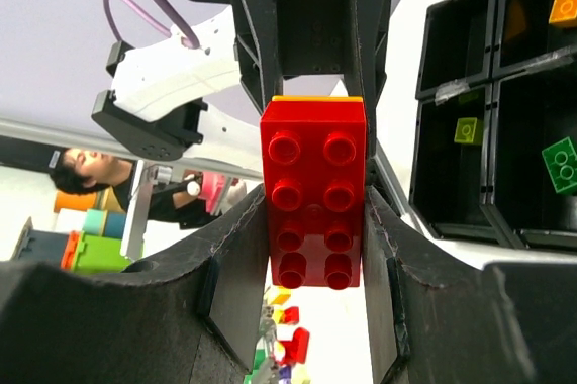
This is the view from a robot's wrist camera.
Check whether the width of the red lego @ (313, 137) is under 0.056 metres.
yes
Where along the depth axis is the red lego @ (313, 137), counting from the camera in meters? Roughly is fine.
0.12 metres
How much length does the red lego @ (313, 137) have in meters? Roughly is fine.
0.07 metres
